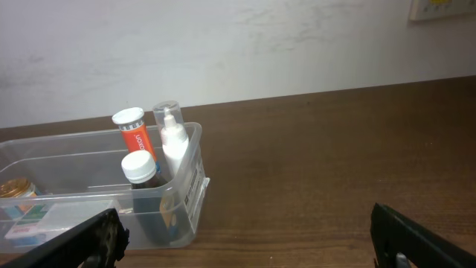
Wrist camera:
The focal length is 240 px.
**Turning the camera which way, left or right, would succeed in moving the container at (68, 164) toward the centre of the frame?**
Left

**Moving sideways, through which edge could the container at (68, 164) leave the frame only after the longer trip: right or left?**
Right

